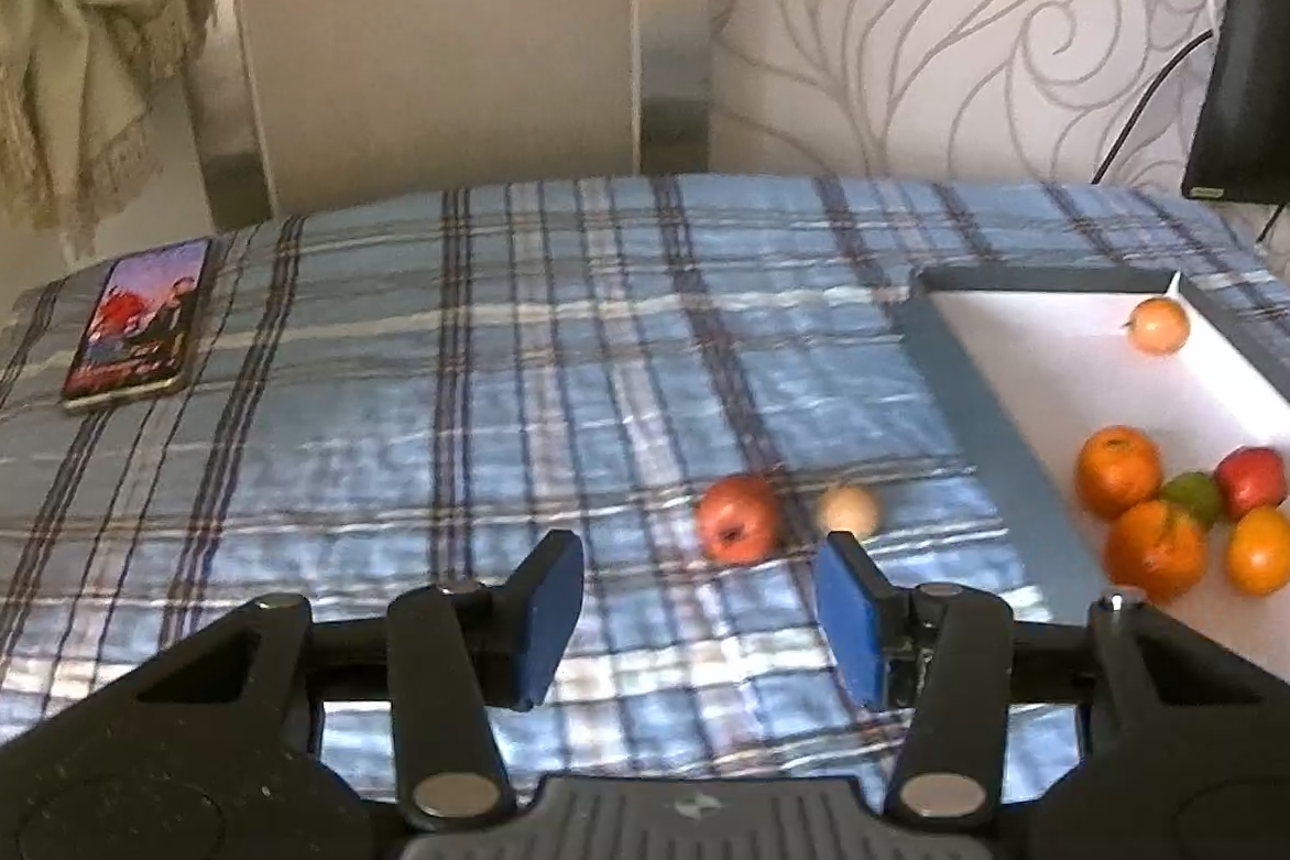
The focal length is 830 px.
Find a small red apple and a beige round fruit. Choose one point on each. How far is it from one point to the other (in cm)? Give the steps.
Small red apple: pixel (741, 516), depth ≈ 27.7 cm
Beige round fruit: pixel (850, 507), depth ≈ 29.0 cm
Difference across the image ≈ 4.0 cm
Depth difference = 29.0 − 27.7 = 1.3 cm
Straight-line distance = √(difference across the image² + depth difference²) = √(4.0² + 1.3²) = 4.2 cm
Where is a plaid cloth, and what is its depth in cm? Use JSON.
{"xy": [484, 383], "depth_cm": 36.7}
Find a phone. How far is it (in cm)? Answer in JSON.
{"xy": [138, 330], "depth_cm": 38.0}
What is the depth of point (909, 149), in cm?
68.7
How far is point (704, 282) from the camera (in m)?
0.450
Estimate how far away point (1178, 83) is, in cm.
68.0
